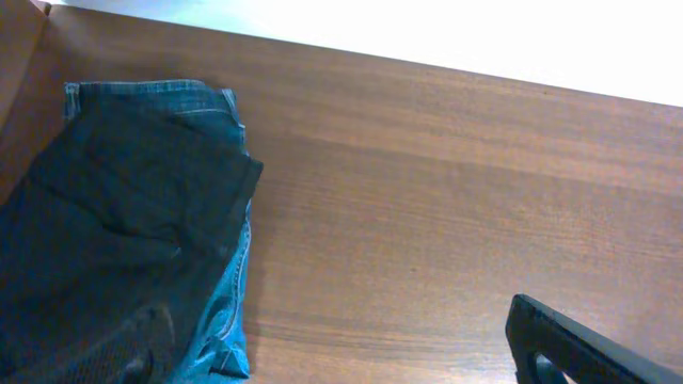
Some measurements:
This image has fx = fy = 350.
[request] My fingers vs the cloth @ x=108, y=254: how far apart, left to right in inches? Count right as positive.
[reply] -8.7
[request] After a 10 inches push forward along its pointing axis, is the end effector still shy of the cloth @ x=108, y=254?
[reply] No
